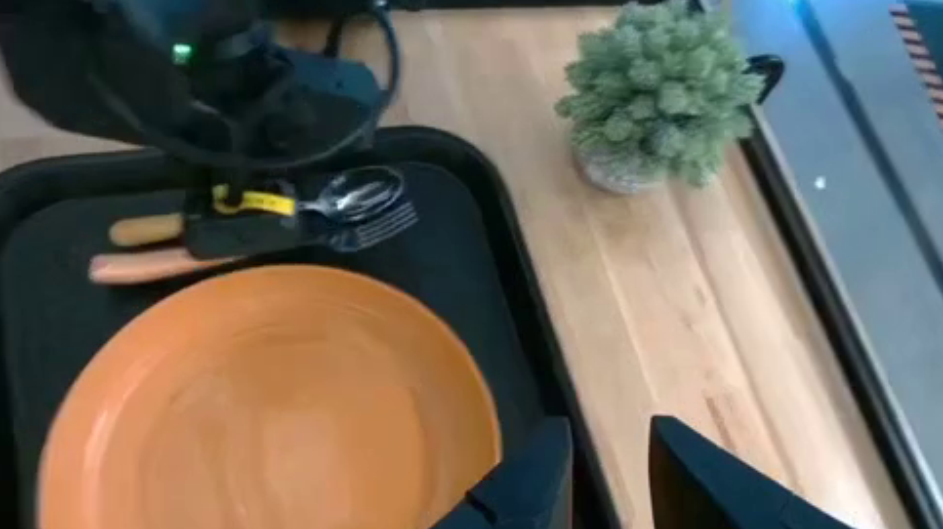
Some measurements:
Question: How far apart are the fingertips and the round orange plastic plate at <274, 438>?
Answer: Approximately 35.0 cm.

Question: how far is the black tray at <30, 315> away from the gripper tips
Answer: roughly 44.0 cm

